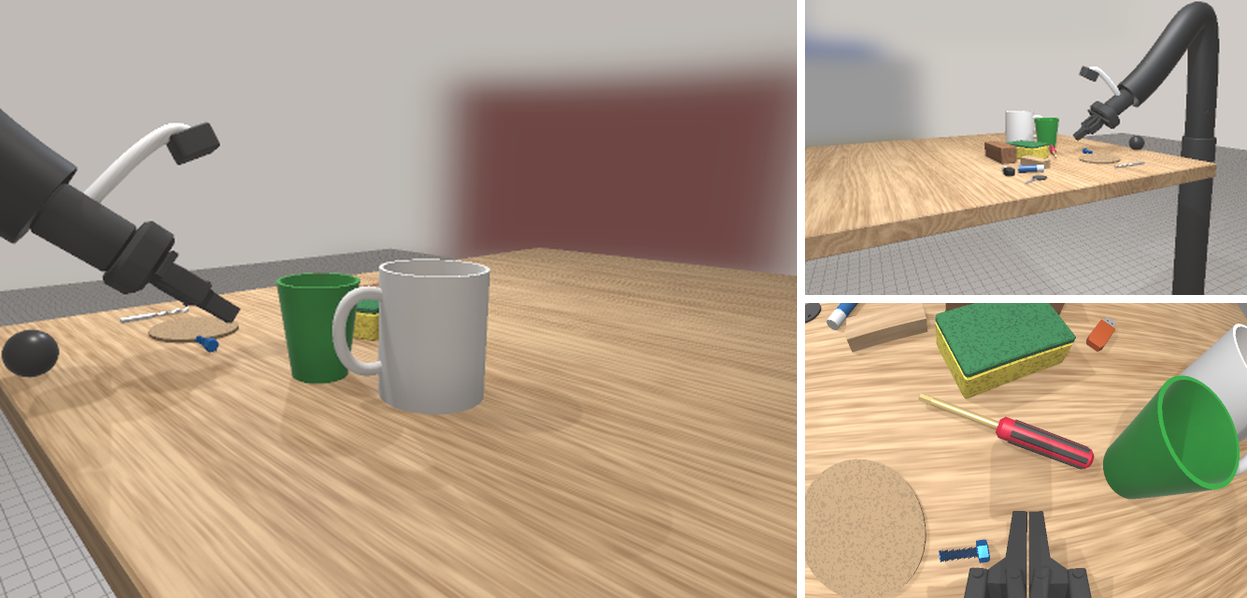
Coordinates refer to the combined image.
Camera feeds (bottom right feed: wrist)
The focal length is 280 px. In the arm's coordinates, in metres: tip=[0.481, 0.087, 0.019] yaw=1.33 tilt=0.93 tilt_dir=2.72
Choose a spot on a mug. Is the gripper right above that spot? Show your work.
Mug: at (1243, 388)
Going straight down, the gripper lands at: (1014, 526)
Offset right in the picture ≈ 0.143 m
Offset up in the picture ≈ 0.076 m
Picture right, in the arm's axes = (cos(yaw), sin(yaw)) = (cos(1.33), sin(1.33)) = (0.238, 0.971)
Picture up, in the arm's axes = (-sin(yaw), cos(yaw)) = (-0.971, 0.238)
Move = offset right * picture right + offset up * picture up = 0.143 * (0.238, 0.971) + 0.076 * (-0.971, 0.238) = (-0.040, 0.157) m
Target = tip + move = (0.481, 0.087) + (-0.040, 0.157) = (0.441, 0.244) m
Distance to move = sqrt((-0.040)^2 + 0.157^2) = 0.162 m
Lined up (within 0.02 m)? 0.162 >= 0.02, so no
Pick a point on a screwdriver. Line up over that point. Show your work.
Screwdriver: at (1024, 436)
Going straight down, the gripper lands at: (1014, 526)
Offset right in the picture ≈ 0.003 m
Offset up in the picture ≈ 0.057 m
Picture right, in the arm's axes = (cos(yaw), sin(yaw)) = (cos(1.33), sin(1.33)) = (0.238, 0.971)
Picture up, in the arm's axes = (-sin(yaw), cos(yaw)) = (-0.971, 0.238)
Move = offset right * picture right + offset up * picture up = 0.003 * (0.238, 0.971) + 0.057 * (-0.971, 0.238) = (-0.055, 0.016) m
Target = tip + move = (0.481, 0.087) + (-0.055, 0.016) = (0.426, 0.103) m
Distance to move = sqrt((-0.055)^2 + 0.016^2) = 0.057 m
Lined up to begin with (within 0.02 m)? 0.057 >= 0.02, so no
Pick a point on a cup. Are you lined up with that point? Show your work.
Cup: at (1190, 437)
Going straight down, the gripper lands at: (1014, 526)
Offset right in the picture ≈ 0.117 m
Offset up in the picture ≈ 0.055 m
Picture right, in the arm's axes = (cos(yaw), sin(yaw)) = (cos(1.33), sin(1.33)) = (0.238, 0.971)
Picture up, in the arm's axes = (-sin(yaw), cos(yaw)) = (-0.971, 0.238)
Move = offset right * picture right + offset up * picture up = 0.117 * (0.238, 0.971) + 0.055 * (-0.971, 0.238) = (-0.026, 0.127) m
Target = tip + move = (0.481, 0.087) + (-0.026, 0.127) = (0.455, 0.214) m
Distance to move = sqrt((-0.026)^2 + 0.127^2) = 0.130 m
Lined up (within 0.02 m)? 0.130 >= 0.02, so no
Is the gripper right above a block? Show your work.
Block: at (885, 324)
Going straight down, the gripper lands at: (1014, 526)
Offset right in the picture ≈ -0.111 m
Offset up in the picture ≈ 0.142 m
Picture right, in the arm's axes = (cos(yaw), sin(yaw)) = (cos(1.33), sin(1.33)) = (0.238, 0.971)
Picture up, in the arm's axes = (-sin(yaw), cos(yaw)) = (-0.971, 0.238)
Move = offset right * picture right + offset up * picture up = -0.111 * (0.238, 0.971) + 0.142 * (-0.971, 0.238) = (-0.164, -0.074) m
Target = tip + move = (0.481, 0.087) + (-0.164, -0.074) = (0.317, 0.013) m
Distance to move = sqrt((-0.164)^2 + (-0.074)^2) = 0.180 m
Lined up (within 0.02 m)? 0.180 >= 0.02, so no
